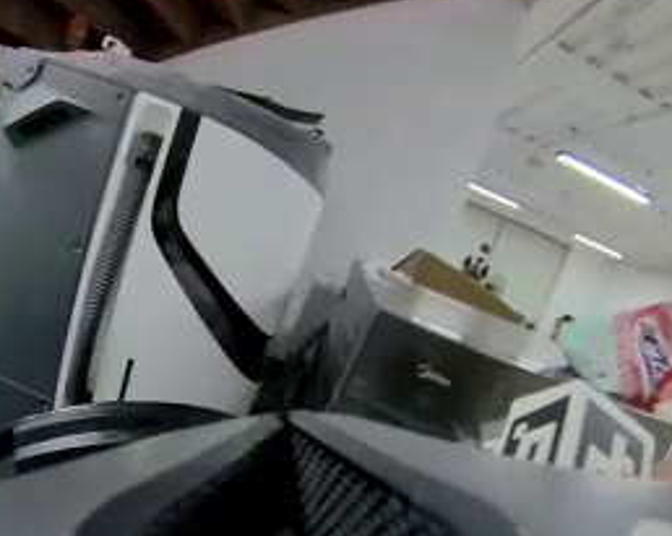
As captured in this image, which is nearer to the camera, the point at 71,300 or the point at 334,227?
the point at 71,300

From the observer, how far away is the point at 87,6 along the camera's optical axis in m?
1.119

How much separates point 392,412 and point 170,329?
0.363 m

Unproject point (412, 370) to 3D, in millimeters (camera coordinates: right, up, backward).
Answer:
(100, -133, -509)

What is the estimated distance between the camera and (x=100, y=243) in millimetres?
543

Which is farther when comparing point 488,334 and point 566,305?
point 566,305

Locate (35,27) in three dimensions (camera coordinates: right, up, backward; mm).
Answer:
(-1172, 949, -1096)

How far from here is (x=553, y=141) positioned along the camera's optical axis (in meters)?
3.809

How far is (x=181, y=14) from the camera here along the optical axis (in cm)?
142.9

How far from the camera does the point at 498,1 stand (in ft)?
5.601

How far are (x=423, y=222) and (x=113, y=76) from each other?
1.662m

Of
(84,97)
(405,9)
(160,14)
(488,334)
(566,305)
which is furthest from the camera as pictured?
(566,305)

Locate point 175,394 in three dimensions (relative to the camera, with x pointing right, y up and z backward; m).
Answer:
(-0.268, -0.223, -0.626)

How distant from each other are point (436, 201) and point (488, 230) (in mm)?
4717

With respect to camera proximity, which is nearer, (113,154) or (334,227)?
(113,154)

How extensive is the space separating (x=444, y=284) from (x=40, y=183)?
1281 millimetres

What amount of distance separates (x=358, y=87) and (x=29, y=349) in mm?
1704

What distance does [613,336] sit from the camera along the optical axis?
0.613 meters

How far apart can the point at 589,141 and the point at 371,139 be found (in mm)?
2924

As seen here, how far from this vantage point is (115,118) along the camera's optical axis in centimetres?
51.5

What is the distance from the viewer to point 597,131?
10.491 ft

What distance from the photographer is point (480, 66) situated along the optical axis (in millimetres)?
1798

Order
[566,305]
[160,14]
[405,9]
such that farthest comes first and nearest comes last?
[566,305] > [405,9] > [160,14]
